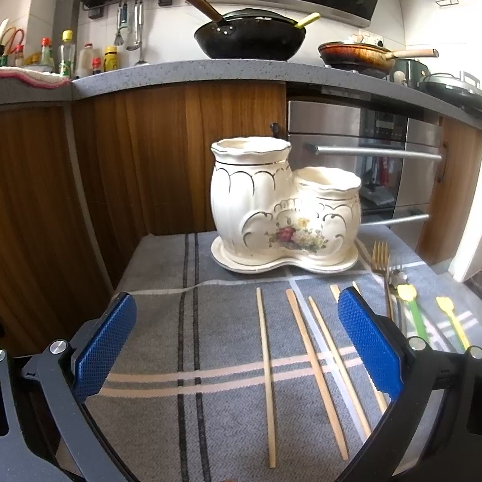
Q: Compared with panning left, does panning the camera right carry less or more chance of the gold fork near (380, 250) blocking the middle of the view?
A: more
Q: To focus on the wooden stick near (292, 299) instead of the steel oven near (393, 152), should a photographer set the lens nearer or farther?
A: nearer
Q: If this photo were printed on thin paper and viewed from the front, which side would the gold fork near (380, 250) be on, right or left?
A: right
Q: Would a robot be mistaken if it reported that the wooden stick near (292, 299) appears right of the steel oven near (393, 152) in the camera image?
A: yes
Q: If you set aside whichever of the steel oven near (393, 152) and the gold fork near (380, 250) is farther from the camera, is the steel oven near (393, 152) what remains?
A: no
